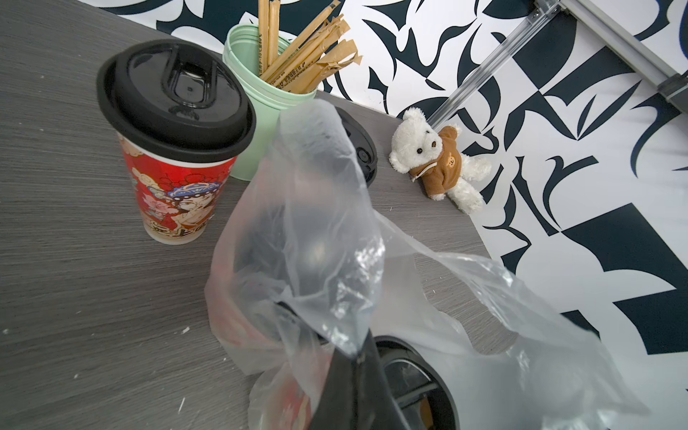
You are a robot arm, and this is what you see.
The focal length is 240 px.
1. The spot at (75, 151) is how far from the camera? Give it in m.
0.256
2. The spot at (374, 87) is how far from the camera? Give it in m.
0.679
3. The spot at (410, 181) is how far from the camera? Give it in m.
0.625
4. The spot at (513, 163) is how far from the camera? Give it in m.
0.690
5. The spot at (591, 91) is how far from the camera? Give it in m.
0.560
